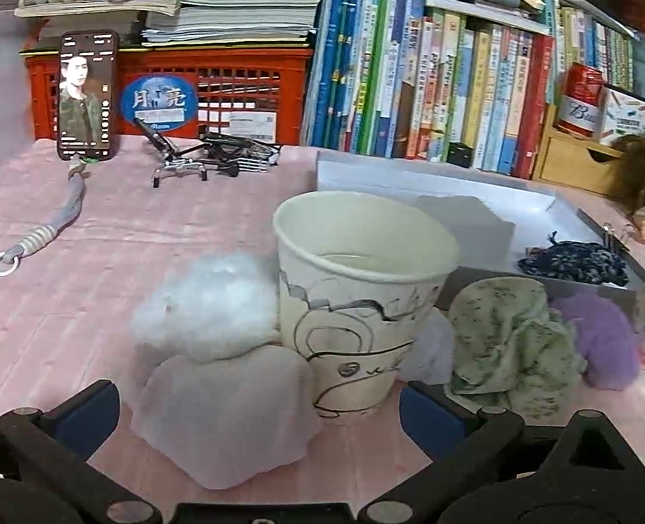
what is distance of the red crate at (171, 87) to the camera
Report lengths in inches. Tell me briefly.

20.1 inches from the camera.

i need the depth for the dark patterned scrunchie at (574, 262)
Report lengths in inches. Tell me briefly.

About 11.7 inches from the camera.

Report the depth value at the white cotton wad at (206, 307). Report lengths in inches. Tell me briefly.

Close to 7.0 inches.

How far back from the lens is the strap at (52, 229) in inches? Tell me briefly.

Depth: 11.8 inches.

